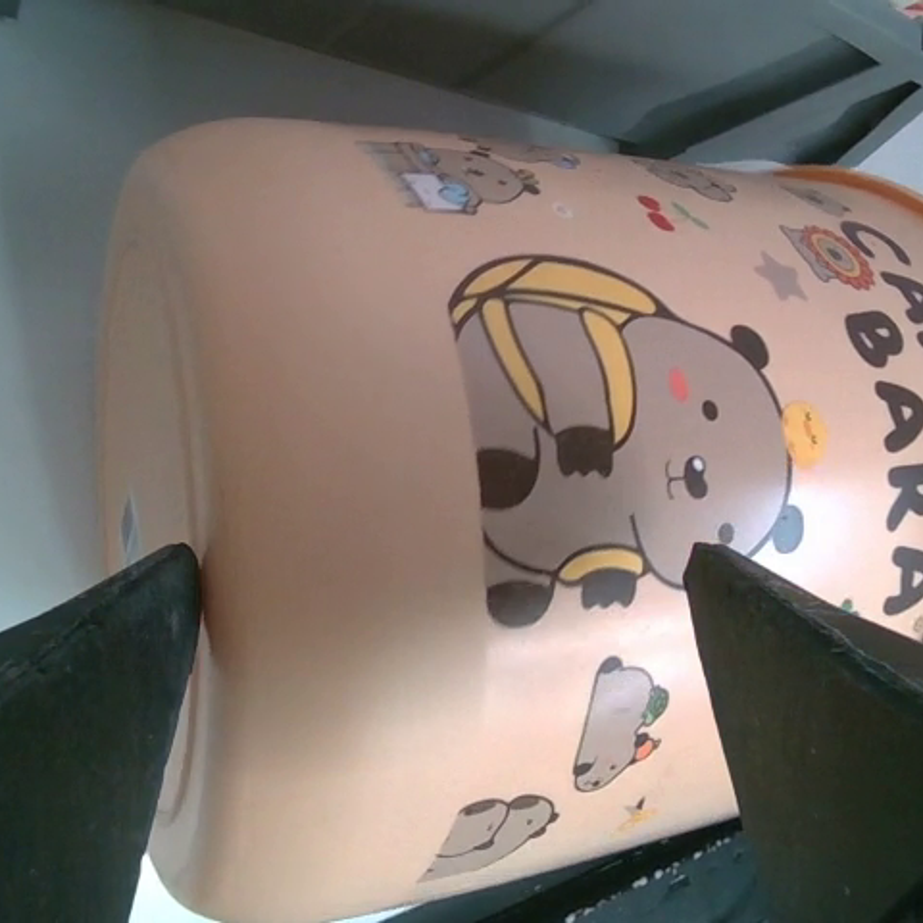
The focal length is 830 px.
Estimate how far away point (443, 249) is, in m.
0.167
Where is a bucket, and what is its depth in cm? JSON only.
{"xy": [498, 366], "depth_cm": 16.2}
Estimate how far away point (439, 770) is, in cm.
15.9
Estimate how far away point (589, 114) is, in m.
0.433
